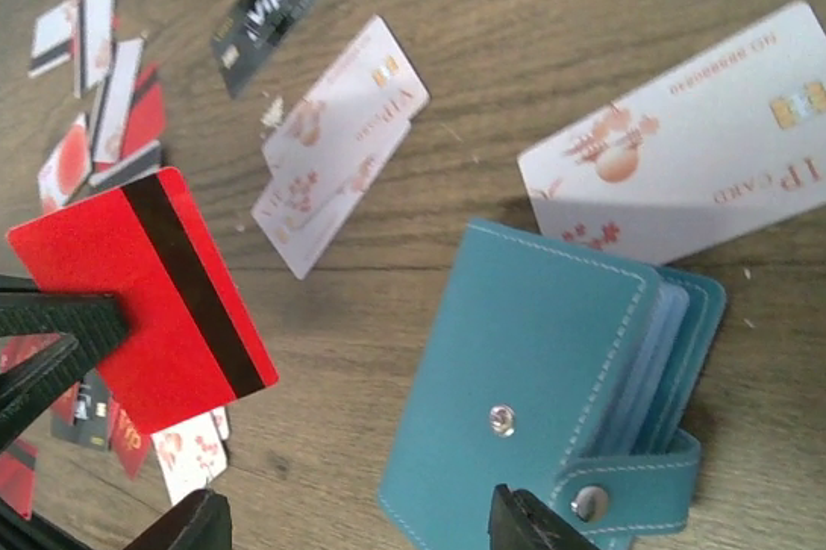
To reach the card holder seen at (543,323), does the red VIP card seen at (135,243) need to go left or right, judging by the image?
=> Right
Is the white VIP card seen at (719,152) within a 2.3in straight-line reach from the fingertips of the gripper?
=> No
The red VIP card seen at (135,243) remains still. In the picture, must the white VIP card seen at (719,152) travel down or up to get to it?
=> Down
